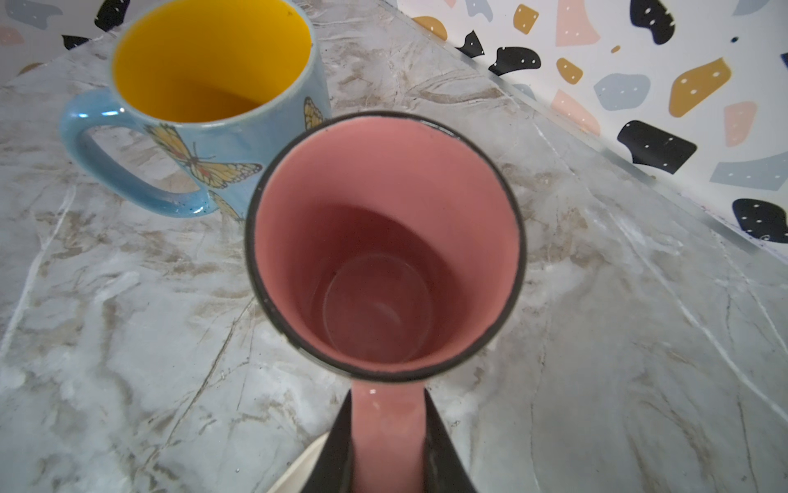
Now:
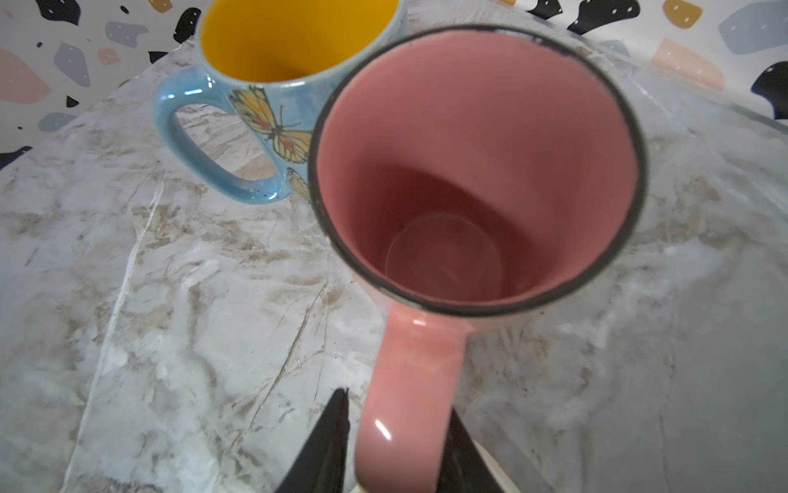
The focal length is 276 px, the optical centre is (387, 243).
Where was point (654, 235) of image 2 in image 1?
[538, 255]
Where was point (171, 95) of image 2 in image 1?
[83, 114]
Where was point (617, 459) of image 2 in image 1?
[497, 442]
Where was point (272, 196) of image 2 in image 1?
[198, 210]
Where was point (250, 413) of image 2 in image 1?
[168, 428]
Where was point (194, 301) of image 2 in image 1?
[109, 315]
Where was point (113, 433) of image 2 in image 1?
[3, 461]
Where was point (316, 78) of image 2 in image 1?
[229, 121]
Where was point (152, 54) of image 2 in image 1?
[66, 39]
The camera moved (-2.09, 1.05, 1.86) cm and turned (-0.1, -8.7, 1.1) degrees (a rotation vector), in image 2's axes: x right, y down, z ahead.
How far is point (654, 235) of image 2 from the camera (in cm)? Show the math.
Same point in image 1: (538, 255)
Lens distortion: small
Without the rotation = (538, 255) rotated by (0.1, 8.7, -1.1) degrees = (598, 252)
Parallax in x = 598 - 654 = -56 px
Pixels from centre = 598 - 387 = 211 px
Depth = (focal length · move right - pixels from centre · move ahead) / parallax = (276 · (-2.09) - 211 · 1.86) / (-56) = (-576.84 - 392.46) / (-56) = -969.3 / (-56) = 17.3 cm
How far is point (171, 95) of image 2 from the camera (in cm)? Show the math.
Same point in image 1: (83, 114)
Lens distortion: small, but non-square pixels can throw off triangulation
Depth by eye ≈ 12.2 cm
